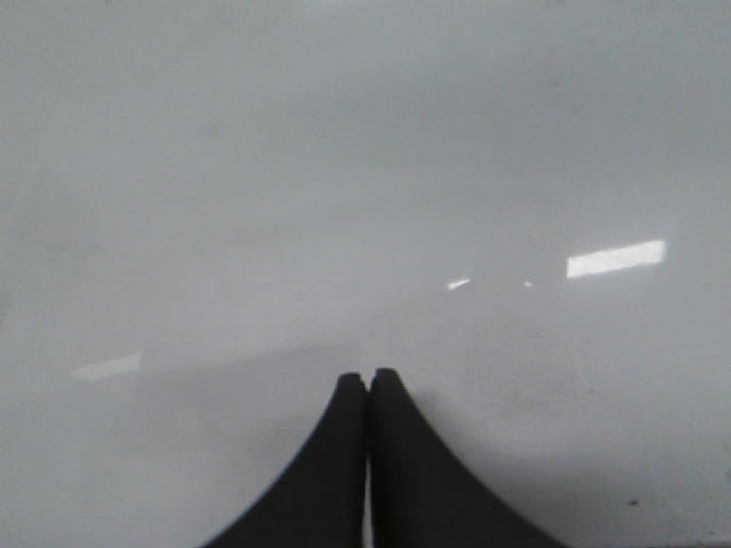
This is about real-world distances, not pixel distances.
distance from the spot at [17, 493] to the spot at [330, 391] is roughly 11 centimeters
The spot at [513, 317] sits 15 centimeters from the camera.
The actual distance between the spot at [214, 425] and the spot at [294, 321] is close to 4 centimeters.
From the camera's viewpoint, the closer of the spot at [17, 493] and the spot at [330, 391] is the spot at [330, 391].
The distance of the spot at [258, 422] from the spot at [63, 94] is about 12 centimeters.
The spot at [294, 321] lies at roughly 16 centimeters from the camera.
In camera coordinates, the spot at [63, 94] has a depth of 17 centimeters.
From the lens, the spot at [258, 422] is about 16 centimeters away.
